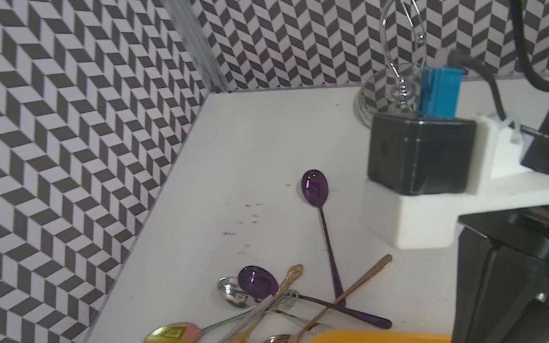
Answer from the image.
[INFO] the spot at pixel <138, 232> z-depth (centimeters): 65.6
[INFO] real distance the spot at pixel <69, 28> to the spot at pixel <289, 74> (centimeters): 39.3
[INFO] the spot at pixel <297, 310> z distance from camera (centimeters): 47.1
